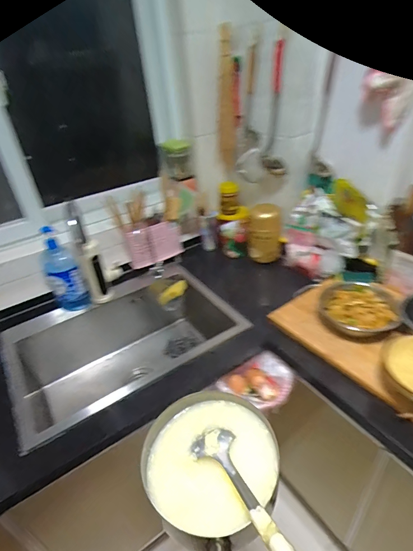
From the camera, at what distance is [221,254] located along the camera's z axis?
119.5 centimetres

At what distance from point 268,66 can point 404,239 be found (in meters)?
0.608

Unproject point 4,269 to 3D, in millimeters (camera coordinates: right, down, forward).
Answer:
(-596, -18, 965)

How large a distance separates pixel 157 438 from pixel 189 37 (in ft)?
3.527

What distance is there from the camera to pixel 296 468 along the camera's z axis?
1353 mm

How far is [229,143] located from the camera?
114.7 cm

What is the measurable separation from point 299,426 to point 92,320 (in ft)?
3.275

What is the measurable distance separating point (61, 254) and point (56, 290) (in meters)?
0.129

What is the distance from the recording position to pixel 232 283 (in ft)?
3.949

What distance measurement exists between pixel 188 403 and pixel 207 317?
66.9 centimetres

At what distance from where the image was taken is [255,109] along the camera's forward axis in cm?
100.7

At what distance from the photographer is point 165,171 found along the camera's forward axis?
3.691 feet

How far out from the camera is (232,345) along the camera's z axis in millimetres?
1157

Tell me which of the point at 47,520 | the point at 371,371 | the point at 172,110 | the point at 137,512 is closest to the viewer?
the point at 371,371

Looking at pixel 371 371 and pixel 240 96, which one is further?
pixel 240 96

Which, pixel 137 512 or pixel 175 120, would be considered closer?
pixel 137 512

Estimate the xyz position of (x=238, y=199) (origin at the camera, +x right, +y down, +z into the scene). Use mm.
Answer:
(113, -270, 1158)

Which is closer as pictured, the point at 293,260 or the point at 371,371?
the point at 371,371

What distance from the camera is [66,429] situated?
2.199ft

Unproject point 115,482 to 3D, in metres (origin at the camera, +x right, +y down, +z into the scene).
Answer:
(-0.260, 0.593, 0.933)

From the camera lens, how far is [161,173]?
1128 mm

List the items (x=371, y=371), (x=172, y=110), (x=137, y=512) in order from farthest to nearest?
1. (x=172, y=110)
2. (x=137, y=512)
3. (x=371, y=371)

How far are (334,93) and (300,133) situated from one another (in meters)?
0.137
